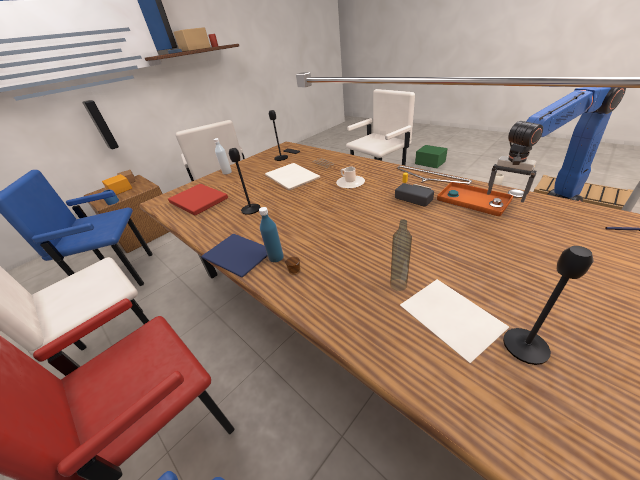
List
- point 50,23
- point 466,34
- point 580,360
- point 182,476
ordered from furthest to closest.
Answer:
1. point 466,34
2. point 50,23
3. point 182,476
4. point 580,360

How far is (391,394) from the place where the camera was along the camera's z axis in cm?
73.4

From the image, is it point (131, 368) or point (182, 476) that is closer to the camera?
point (131, 368)

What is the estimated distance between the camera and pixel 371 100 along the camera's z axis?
5386 millimetres

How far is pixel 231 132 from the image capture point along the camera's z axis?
8.734 ft

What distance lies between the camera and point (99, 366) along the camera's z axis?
1.20m

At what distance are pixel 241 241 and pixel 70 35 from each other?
2.73 m

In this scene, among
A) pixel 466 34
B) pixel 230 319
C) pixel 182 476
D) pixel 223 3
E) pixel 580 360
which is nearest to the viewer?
pixel 580 360

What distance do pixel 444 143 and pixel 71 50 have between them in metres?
4.33

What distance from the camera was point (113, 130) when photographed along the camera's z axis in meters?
2.99

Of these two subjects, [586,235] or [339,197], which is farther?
[339,197]

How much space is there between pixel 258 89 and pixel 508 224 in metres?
3.90

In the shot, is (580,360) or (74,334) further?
(74,334)

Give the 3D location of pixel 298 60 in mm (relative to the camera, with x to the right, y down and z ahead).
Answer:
(-334, -2787, 4354)

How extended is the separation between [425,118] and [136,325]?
5.05m

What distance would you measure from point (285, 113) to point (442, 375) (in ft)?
14.92

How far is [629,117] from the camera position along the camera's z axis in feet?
10.75

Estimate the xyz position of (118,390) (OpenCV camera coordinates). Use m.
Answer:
(-0.792, 0.592, 1.102)

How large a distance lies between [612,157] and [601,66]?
1060mm

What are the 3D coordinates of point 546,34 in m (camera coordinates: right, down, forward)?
(2.737, -2.483, 3.388)

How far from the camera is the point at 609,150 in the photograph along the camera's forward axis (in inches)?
131.33

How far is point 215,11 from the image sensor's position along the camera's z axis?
3301mm

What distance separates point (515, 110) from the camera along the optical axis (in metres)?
3.96
